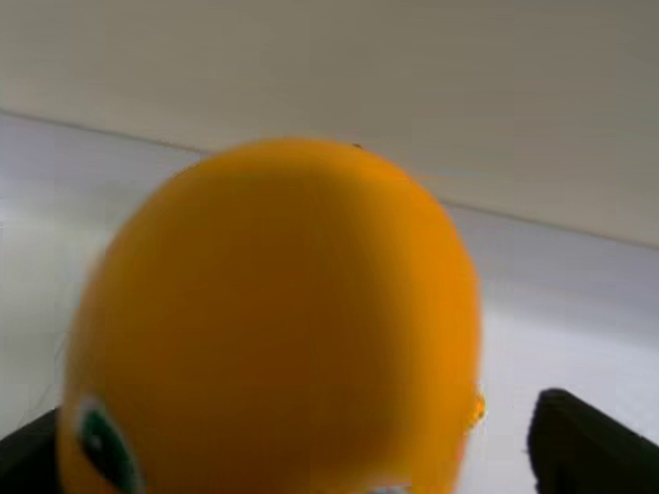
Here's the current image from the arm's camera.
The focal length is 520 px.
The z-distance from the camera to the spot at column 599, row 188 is 23.5 cm.
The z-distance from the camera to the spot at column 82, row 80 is 24.5 cm.
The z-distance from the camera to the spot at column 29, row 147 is 25.2 cm.
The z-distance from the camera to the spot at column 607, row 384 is 20.1 cm.
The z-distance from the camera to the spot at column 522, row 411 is 18.9 cm.
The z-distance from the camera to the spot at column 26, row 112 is 26.6 cm.
